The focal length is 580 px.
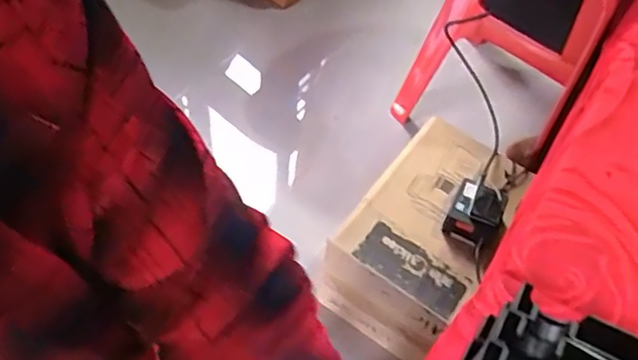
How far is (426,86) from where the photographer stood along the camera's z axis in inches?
46.95

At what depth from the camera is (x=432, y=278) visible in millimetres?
821

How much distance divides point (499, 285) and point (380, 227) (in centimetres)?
38.9

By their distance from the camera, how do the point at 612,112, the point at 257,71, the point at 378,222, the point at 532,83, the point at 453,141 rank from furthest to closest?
the point at 257,71
the point at 532,83
the point at 453,141
the point at 378,222
the point at 612,112

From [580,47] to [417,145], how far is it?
0.945 feet

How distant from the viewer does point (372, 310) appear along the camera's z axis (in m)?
0.885

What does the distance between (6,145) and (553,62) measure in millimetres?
902

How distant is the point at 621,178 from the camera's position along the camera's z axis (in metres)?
0.551

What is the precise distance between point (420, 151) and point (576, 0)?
318mm

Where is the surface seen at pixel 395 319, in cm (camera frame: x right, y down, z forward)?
(11.3, 20.4, 85.6)

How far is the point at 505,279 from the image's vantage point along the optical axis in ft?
1.563

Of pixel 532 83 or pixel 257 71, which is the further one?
pixel 257 71

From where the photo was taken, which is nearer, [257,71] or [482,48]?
[482,48]

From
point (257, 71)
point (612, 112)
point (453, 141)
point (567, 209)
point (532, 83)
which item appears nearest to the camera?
point (567, 209)

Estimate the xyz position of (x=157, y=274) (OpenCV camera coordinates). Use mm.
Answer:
(-75, 44, 271)

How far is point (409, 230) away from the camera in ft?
2.822

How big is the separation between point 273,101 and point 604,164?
141.2cm

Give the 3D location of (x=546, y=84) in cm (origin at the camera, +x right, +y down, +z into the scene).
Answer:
(50.9, -21.4, 130.4)

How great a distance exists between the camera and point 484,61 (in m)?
1.361

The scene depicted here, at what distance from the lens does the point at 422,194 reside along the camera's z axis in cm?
89.9

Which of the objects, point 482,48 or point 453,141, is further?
point 482,48

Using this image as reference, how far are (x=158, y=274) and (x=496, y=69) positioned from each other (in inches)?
48.94

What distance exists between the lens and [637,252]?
0.497 metres
